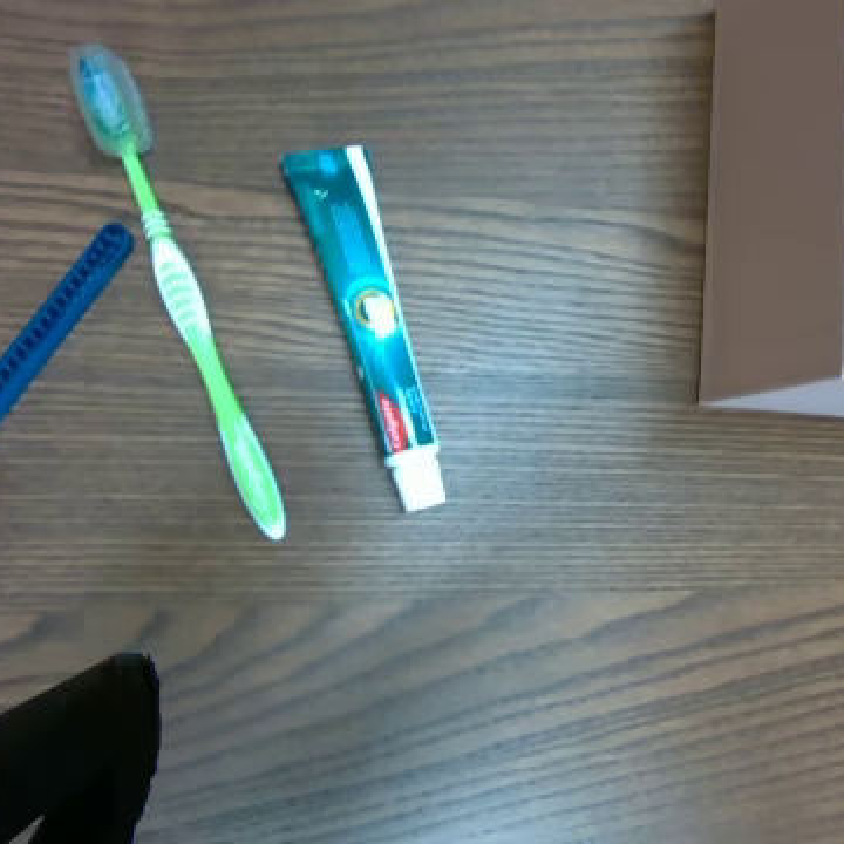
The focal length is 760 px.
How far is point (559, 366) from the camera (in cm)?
31.9
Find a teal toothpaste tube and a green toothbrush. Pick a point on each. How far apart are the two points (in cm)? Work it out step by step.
Teal toothpaste tube: pixel (329, 174), depth ≈ 29.4 cm
Green toothbrush: pixel (104, 83), depth ≈ 26.2 cm
Difference across the image ≈ 7.4 cm
Depth difference = 29.4 − 26.2 = 3.2 cm
Distance = √(difference across the image² + depth difference²) = √(7.4² + 3.2²) = 8.1 cm
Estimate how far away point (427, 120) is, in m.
0.31
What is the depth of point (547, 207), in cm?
32.2
